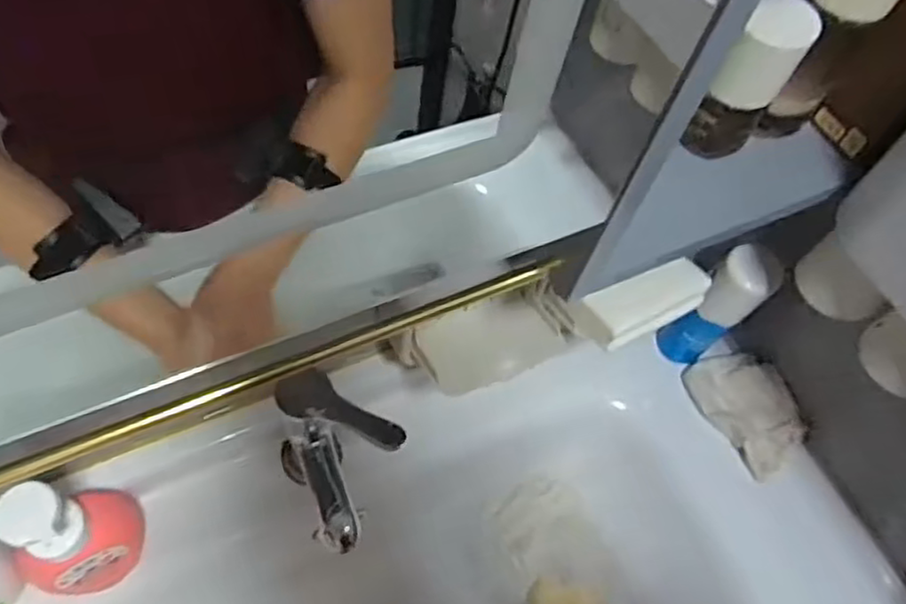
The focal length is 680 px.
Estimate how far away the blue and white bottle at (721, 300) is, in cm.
66.4
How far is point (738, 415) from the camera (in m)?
0.676
